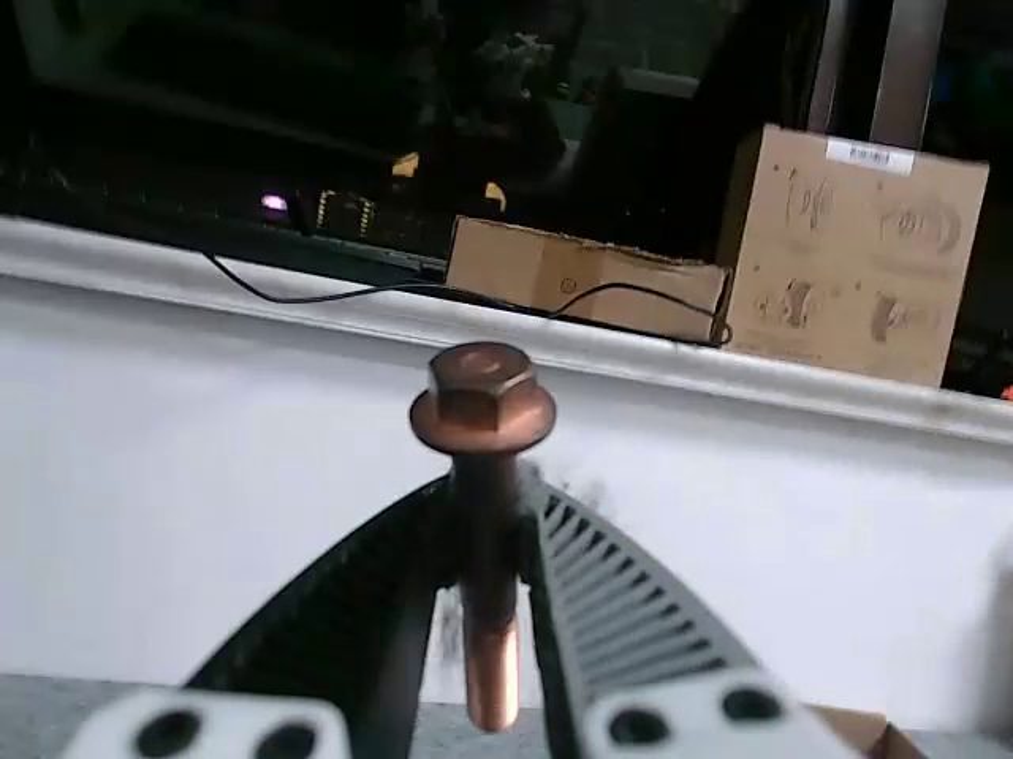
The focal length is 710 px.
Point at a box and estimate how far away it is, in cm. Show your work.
Pixel: (849, 236)
Opposite edges: (722, 233), (962, 276)
Size in the image = sqrt((962 - 722)^2 + (276 - 233)^2) = 244 px
Actual size: about 18.9 cm
Depth = focal length * actual size / size in the image = 710 * 18.9 / 244 = 55.0 cm
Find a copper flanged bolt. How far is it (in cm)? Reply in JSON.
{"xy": [483, 411], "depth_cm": 10.6}
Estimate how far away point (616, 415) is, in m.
0.50
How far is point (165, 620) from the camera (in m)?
0.45
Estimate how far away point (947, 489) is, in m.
0.56
